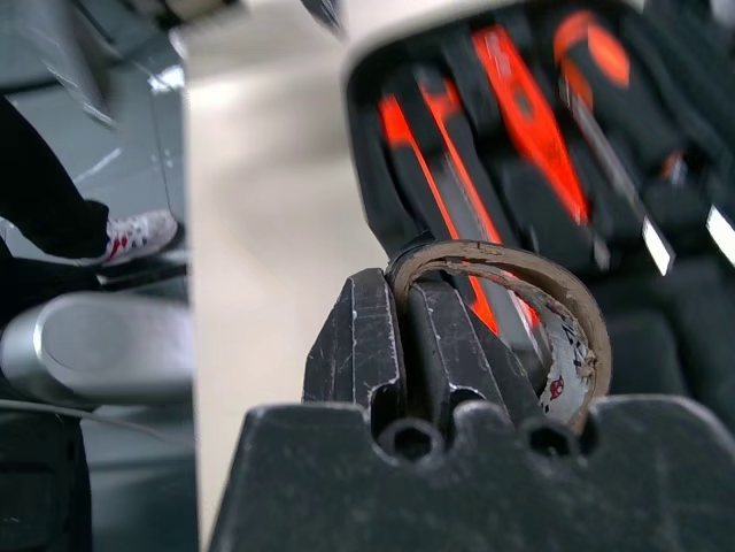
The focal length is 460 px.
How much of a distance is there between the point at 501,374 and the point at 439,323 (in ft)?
0.041

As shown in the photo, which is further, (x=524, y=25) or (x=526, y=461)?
(x=524, y=25)

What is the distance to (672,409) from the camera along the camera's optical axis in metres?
0.053

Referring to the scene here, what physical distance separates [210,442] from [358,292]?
132 mm

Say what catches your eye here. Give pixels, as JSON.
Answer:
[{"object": "tape roll", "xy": [510, 315]}]

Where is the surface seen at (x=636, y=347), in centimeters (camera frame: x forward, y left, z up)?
(14.6, -9.0, -2.4)

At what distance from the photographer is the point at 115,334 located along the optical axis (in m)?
0.359

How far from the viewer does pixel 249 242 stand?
0.216m

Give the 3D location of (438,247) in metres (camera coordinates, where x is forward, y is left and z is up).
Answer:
(0.087, -0.015, 0.005)

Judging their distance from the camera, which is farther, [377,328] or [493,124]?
[493,124]

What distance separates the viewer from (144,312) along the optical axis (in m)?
0.382

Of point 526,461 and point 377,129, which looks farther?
point 377,129

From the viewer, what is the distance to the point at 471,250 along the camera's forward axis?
0.282 feet

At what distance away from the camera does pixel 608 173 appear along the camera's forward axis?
0.178 m

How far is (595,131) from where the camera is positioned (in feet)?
0.616

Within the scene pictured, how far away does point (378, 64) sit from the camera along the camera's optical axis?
0.222m

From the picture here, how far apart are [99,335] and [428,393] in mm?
361

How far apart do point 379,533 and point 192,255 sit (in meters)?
0.201
